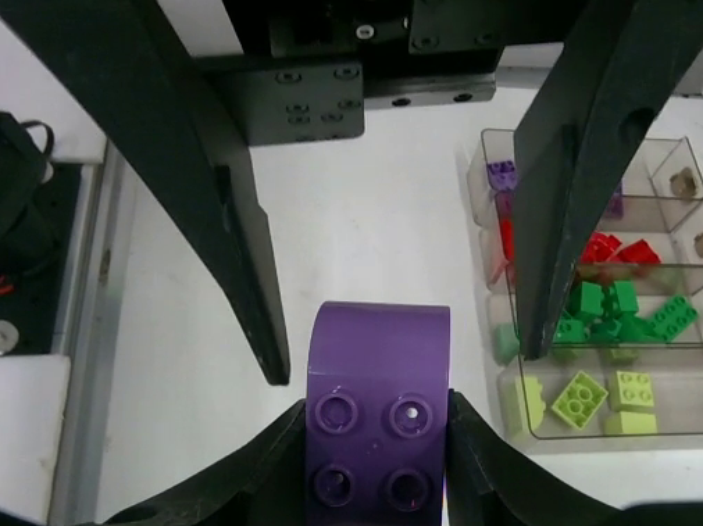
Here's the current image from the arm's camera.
Relative to the lime brick at pixel (x=624, y=422), the purple lego at pixel (x=379, y=357) is on the left in the image.
If the green lego at pixel (x=578, y=403) were picked up and set down at the purple lego at pixel (x=379, y=357), it would have traveled across the image to the left.
depth from camera, the green lego at pixel (x=578, y=403) vs the purple lego at pixel (x=379, y=357): farther
the depth move for the lime brick at pixel (x=624, y=422) to reach the purple lego at pixel (x=379, y=357), relative to the camera, is closer
